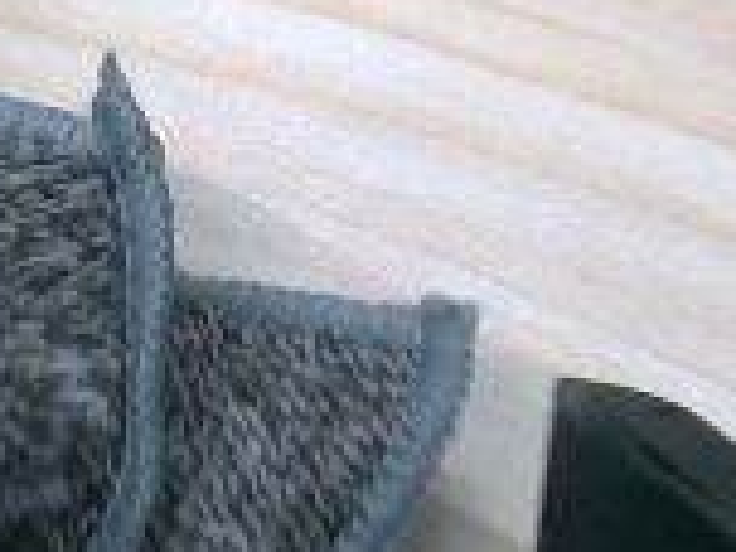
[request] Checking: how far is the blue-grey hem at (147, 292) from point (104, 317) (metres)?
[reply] approx 0.008 metres
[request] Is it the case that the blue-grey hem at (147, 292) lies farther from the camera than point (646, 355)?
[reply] No
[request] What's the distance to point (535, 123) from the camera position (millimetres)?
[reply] 146 millimetres or so.
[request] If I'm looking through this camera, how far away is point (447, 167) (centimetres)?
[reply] Approximately 14.3 centimetres.
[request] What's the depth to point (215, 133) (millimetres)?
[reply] I'd say 145 millimetres.
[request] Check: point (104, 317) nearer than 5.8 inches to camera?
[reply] Yes
